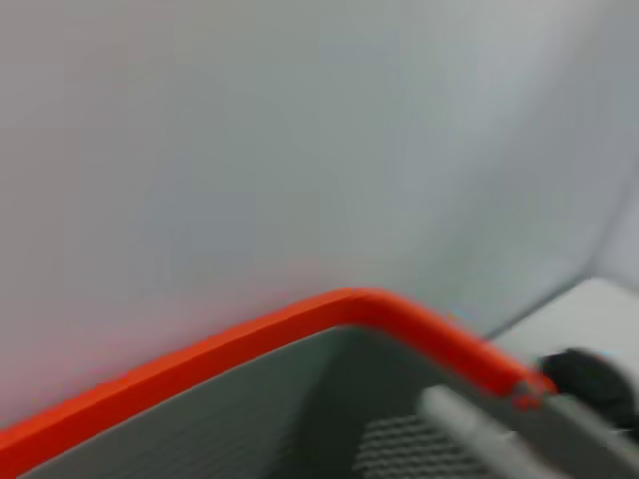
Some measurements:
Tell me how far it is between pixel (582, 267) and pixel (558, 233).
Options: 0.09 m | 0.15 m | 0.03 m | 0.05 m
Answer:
0.15 m
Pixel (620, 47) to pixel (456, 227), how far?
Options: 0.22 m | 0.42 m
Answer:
0.22 m
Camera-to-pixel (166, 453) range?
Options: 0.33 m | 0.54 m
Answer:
0.33 m
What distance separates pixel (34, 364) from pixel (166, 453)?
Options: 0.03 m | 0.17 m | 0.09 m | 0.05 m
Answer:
0.09 m
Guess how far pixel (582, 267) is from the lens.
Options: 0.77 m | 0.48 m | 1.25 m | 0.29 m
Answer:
0.77 m
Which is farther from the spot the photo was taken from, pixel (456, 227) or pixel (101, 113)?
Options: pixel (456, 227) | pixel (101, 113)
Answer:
pixel (456, 227)
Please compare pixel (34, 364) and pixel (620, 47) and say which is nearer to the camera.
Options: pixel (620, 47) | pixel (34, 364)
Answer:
pixel (34, 364)
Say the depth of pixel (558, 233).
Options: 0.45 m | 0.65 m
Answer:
0.65 m
